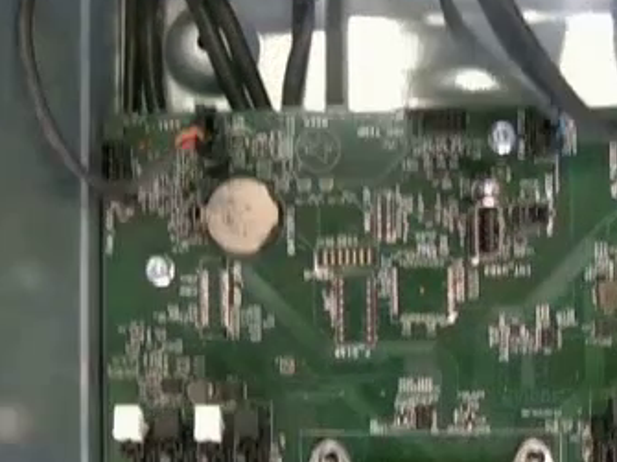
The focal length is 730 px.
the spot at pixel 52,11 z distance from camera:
19.1 cm.
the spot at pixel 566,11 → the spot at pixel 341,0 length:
6.6 cm.
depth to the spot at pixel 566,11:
21.6 cm.
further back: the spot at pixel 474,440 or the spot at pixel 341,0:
The spot at pixel 341,0.
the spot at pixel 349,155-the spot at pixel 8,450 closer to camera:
The spot at pixel 8,450.
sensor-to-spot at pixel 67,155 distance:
17.9 cm.
